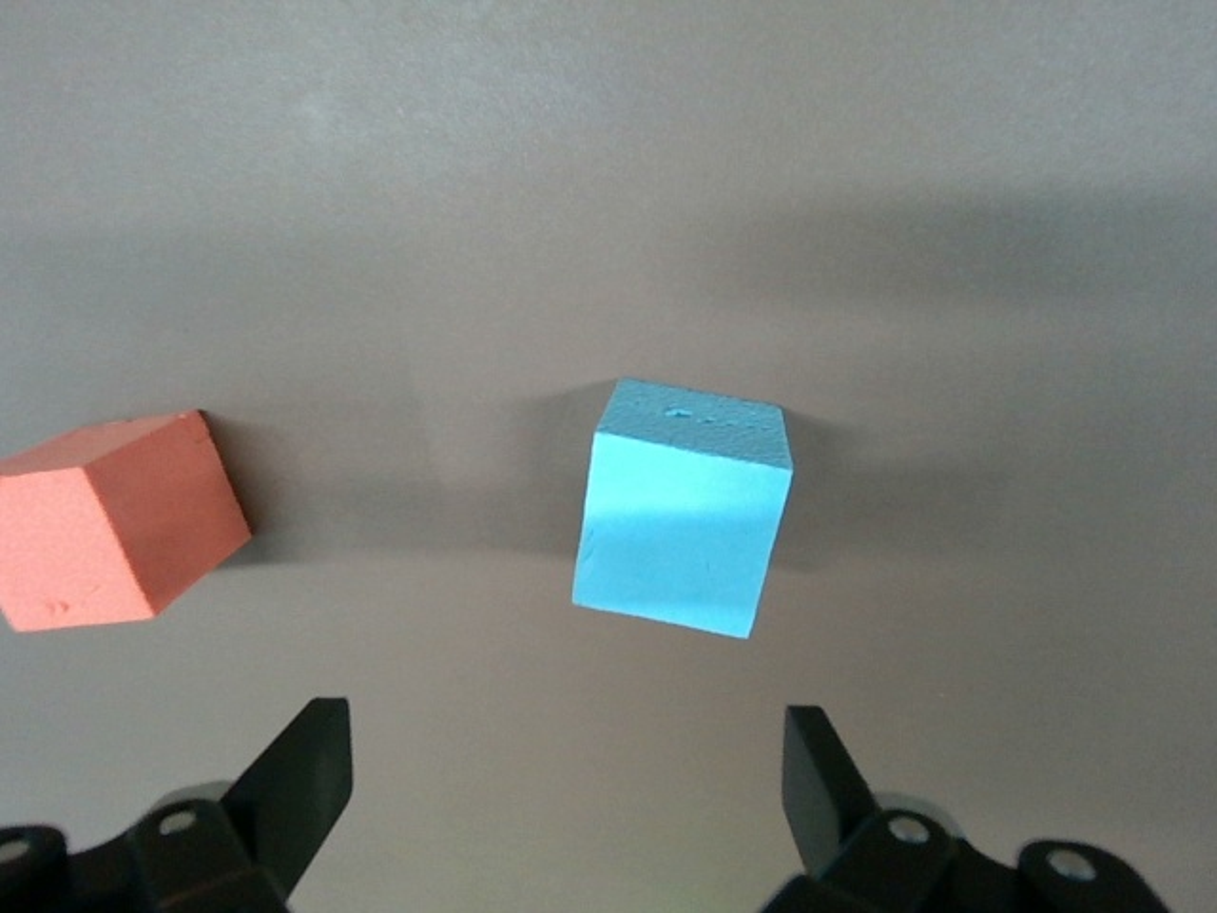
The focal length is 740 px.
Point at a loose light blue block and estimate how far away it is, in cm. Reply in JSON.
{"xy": [683, 533], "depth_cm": 22.6}
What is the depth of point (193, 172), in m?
0.256
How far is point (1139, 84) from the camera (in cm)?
21.8
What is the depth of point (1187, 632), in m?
0.286
